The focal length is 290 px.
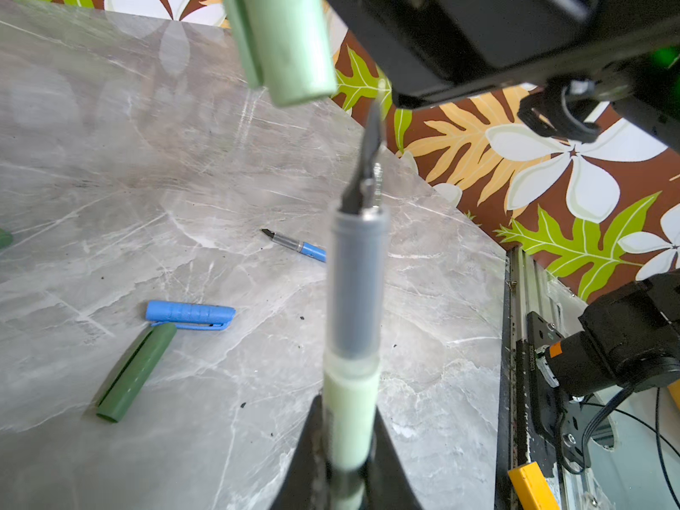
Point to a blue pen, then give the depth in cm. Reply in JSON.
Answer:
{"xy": [295, 245], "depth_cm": 31.0}

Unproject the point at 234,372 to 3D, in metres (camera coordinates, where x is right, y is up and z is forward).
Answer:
(-0.076, -0.080, 0.210)

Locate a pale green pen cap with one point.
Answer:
[289,47]

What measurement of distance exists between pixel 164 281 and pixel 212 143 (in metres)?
0.190

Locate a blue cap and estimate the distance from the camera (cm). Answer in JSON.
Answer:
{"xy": [191, 315], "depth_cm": 20.9}

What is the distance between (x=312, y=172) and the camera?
1.354 ft

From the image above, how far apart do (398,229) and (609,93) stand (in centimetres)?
31.4

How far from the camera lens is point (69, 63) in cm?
31.1

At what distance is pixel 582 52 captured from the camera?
6.4 cm

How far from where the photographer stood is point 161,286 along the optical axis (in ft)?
0.726

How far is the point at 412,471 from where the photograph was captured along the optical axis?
0.753 feet

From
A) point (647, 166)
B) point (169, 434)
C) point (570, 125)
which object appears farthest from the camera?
point (647, 166)

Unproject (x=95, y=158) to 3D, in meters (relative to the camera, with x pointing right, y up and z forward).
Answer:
(-0.219, 0.081, 0.258)

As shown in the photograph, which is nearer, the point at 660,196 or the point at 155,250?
the point at 155,250

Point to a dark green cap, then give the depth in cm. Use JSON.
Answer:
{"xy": [136, 372], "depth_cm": 17.6}

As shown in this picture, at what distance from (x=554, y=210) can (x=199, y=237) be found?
63.4 centimetres

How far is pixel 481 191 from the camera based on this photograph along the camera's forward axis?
61.1 cm

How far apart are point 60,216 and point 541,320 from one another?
1.969 feet

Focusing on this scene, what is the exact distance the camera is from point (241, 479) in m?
0.177

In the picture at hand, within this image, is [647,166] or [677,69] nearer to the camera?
[677,69]

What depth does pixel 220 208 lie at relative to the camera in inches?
11.55
